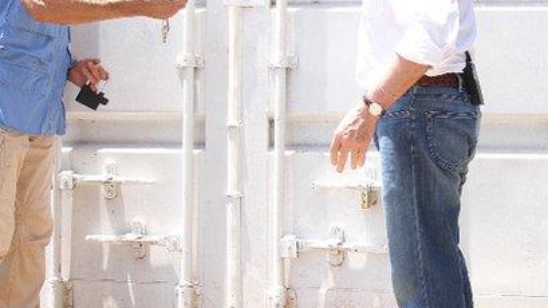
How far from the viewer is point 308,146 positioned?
4.65m

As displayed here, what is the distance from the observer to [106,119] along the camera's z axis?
16.1 ft

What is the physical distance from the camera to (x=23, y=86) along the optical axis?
4.47 meters

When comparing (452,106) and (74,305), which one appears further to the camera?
(74,305)

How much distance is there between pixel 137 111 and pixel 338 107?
33.0 inches

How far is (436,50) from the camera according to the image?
3397mm

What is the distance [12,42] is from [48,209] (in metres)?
0.71

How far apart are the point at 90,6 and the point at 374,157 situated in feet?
3.93

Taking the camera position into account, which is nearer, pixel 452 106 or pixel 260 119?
pixel 452 106

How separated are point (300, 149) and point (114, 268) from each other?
0.93 metres

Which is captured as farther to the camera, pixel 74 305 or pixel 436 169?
pixel 74 305

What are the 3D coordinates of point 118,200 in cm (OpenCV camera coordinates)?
(-62, 18, 489)

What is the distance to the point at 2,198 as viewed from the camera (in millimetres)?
4517

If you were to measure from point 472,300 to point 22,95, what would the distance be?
1.80 m

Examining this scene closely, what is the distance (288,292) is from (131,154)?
0.85 m

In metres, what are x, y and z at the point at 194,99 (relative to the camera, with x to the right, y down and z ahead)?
(-0.31, -0.22, 4.74)

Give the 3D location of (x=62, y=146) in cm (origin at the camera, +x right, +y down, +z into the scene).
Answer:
(-85, -3, 496)

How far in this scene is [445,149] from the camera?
3642 mm

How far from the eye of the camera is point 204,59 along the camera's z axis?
15.5 ft

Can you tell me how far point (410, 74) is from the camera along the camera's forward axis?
3.43 metres

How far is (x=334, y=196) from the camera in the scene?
182 inches
